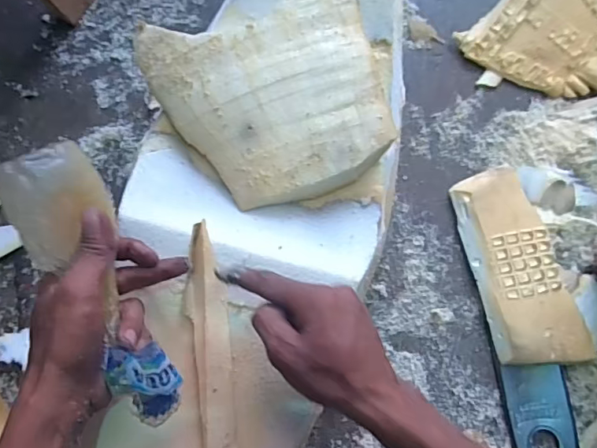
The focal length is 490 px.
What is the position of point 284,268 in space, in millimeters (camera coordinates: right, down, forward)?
(-13, 41, 434)

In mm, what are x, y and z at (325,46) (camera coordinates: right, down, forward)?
(24, -160, 469)

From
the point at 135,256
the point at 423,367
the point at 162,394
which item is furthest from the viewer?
the point at 423,367

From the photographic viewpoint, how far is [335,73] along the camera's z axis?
1.527 ft

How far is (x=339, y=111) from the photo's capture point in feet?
1.517

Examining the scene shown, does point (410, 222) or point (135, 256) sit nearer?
point (135, 256)

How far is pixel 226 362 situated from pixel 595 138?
0.531 metres

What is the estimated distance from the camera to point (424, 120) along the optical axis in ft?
2.084

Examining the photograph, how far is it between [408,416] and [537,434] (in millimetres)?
325

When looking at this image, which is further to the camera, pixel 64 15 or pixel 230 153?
pixel 64 15

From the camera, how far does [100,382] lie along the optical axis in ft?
1.085

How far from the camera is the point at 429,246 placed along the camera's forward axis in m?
0.595

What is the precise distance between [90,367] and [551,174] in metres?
0.555

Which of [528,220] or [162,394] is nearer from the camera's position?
[162,394]

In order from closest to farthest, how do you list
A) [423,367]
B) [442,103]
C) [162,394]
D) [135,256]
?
[162,394] → [135,256] → [423,367] → [442,103]

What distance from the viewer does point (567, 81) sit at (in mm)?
648

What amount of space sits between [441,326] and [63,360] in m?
0.417

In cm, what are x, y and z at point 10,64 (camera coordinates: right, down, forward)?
(-35.1, -19.0, 60.5)

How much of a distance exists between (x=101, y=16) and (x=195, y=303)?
418 mm

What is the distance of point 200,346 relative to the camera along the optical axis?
16.37 inches

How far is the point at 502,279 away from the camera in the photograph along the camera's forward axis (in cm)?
57.1

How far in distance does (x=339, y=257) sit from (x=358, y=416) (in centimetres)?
16.1

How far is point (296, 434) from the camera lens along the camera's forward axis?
0.418 m
